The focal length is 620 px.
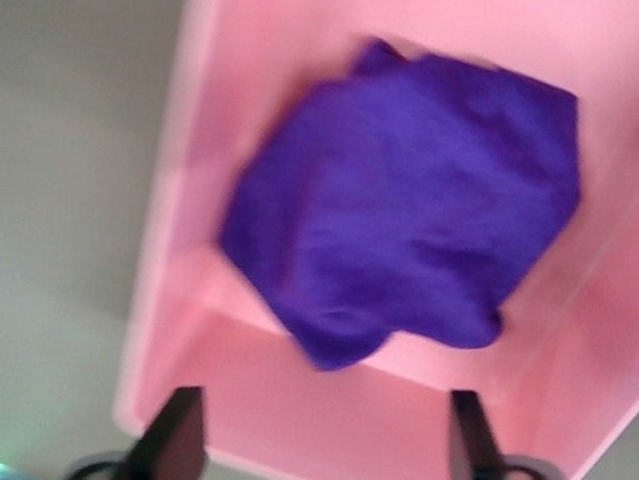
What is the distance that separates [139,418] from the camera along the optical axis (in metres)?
0.362

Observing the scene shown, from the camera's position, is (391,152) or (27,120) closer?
(391,152)

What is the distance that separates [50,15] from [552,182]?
28.7cm

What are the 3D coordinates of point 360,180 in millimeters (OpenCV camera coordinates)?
(23, -32, 328)

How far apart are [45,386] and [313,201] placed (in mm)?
312

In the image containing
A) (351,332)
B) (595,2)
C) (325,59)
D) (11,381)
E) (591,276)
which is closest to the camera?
(595,2)

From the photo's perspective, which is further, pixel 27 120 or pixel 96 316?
pixel 96 316

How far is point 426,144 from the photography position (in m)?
0.303

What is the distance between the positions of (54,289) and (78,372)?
0.082 m

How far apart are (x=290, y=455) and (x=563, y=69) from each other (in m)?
0.266

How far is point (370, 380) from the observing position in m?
0.434

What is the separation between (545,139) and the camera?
11.80 inches

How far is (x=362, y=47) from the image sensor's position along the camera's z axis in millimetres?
319

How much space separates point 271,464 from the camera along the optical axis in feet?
1.201

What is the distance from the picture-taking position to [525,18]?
294 mm

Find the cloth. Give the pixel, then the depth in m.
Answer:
(407, 201), 0.328 m

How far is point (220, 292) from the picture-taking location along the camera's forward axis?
0.432 metres

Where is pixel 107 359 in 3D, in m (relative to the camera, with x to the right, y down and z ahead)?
(-0.160, 0.090, 0.491)
